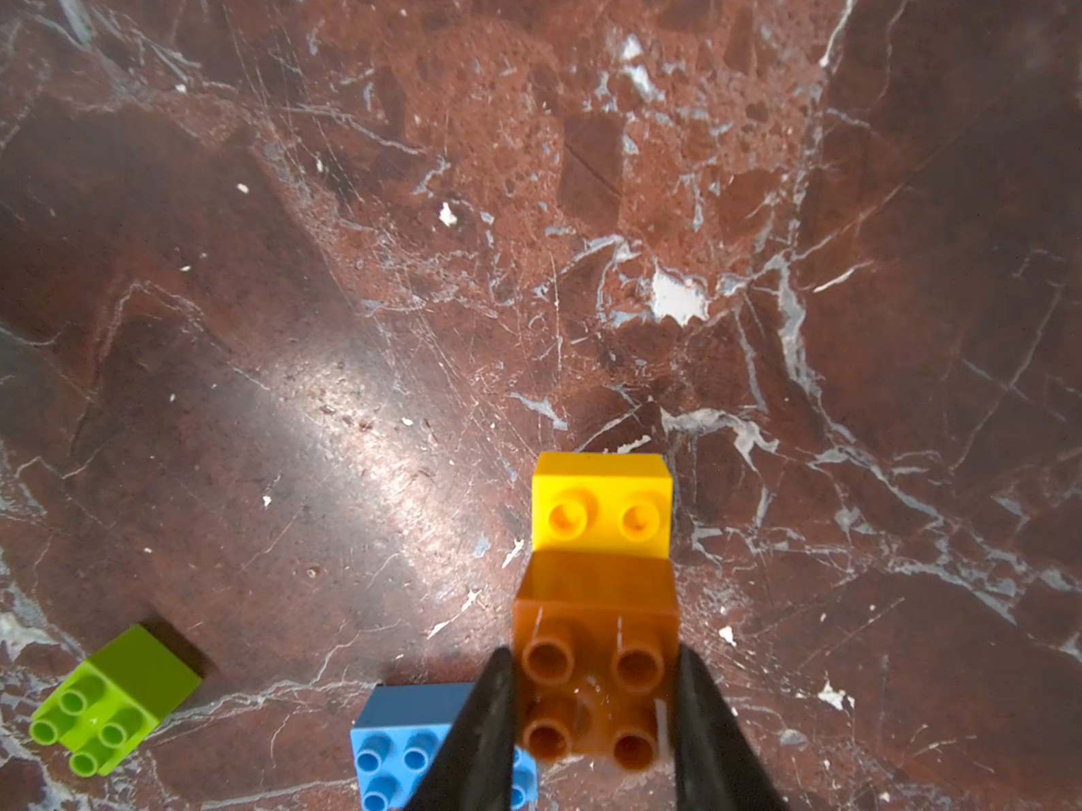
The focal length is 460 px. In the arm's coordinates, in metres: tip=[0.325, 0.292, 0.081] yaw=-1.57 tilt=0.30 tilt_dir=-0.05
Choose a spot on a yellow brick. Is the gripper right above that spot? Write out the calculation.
Yellow brick: at (601, 504)
Going straight down, the gripper lands at: (594, 667)
Offset right in the picture ≈ 0.002 m
Offset up in the picture ≈ 0.027 m
Picture right, in the arm's axes = (cos(yaw), sin(yaw)) = (cos(-1.57), sin(-1.57)) = (0.001, -1.000)
Picture up, in the arm's axes = (-sin(yaw), cos(yaw)) = (1.000, 0.001)
Move = offset right * picture right + offset up * picture up = 0.002 * (0.001, -1.000) + 0.027 * (1.000, 0.001) = (0.027, -0.002) m
Goal = tip + move = (0.325, 0.292) + (0.027, -0.002) = (0.352, 0.290) m
Length of the move = sqrt(0.027^2 + (-0.002)^2) = 0.027 m
Lined up (within 0.02 m)? 0.027 >= 0.02, so no
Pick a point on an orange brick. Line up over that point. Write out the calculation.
Orange brick: at (596, 602)
Going straight down, the gripper lands at: (594, 667)
Offset right in the picture ≈ 0.001 m
Offset up in the picture ≈ 0.016 m
Picture right, in the arm's axes = (cos(yaw), sin(yaw)) = (cos(-1.57), sin(-1.57)) = (0.001, -1.000)
Picture up, in the arm's axes = (-sin(yaw), cos(yaw)) = (1.000, 0.001)
Move = offset right * picture right + offset up * picture up = 0.001 * (0.001, -1.000) + 0.016 * (1.000, 0.001) = (0.016, -0.001) m
Goal = tip + move = (0.325, 0.292) + (0.016, -0.001) = (0.341, 0.291) m
Length of the move = sqrt(0.016^2 + (-0.001)^2) = 0.016 m
Lined up already (within 0.02 m)? 0.016 < 0.02, so yes
